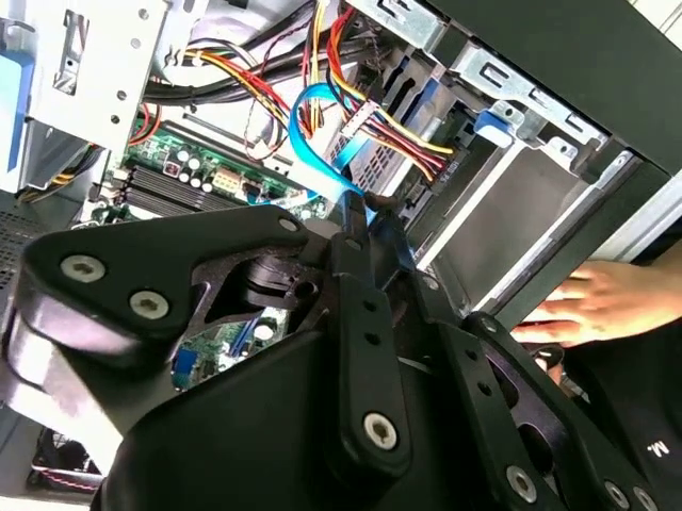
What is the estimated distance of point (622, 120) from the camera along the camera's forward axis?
0.17 meters

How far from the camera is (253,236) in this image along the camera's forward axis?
0.326 feet

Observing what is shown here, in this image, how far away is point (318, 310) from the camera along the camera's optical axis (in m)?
0.11

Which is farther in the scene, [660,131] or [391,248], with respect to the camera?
[660,131]

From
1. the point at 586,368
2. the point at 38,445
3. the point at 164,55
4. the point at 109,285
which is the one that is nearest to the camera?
the point at 109,285

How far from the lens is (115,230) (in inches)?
3.15

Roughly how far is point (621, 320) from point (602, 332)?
2.2 cm

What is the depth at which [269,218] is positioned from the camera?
0.11 metres

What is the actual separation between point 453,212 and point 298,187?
0.17 m

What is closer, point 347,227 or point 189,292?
point 189,292

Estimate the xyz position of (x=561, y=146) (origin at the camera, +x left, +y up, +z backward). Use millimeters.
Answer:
(-102, 49, -193)

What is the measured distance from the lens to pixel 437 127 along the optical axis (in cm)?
19.2

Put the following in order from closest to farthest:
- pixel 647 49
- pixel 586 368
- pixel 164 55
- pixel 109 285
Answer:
pixel 109 285
pixel 647 49
pixel 164 55
pixel 586 368

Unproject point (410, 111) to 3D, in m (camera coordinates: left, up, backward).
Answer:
(-0.038, 0.076, -0.225)

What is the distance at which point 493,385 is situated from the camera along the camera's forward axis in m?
0.09

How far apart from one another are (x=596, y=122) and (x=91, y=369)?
0.20m

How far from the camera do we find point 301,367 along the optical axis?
0.08 metres

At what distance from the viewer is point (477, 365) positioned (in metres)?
0.09

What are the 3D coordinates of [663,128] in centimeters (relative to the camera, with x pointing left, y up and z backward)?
(-13.7, 5.3, -17.7)

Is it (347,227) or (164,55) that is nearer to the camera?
(347,227)

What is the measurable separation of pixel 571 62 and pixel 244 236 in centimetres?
14.2

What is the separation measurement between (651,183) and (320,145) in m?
0.22

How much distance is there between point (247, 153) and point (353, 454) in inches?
11.88
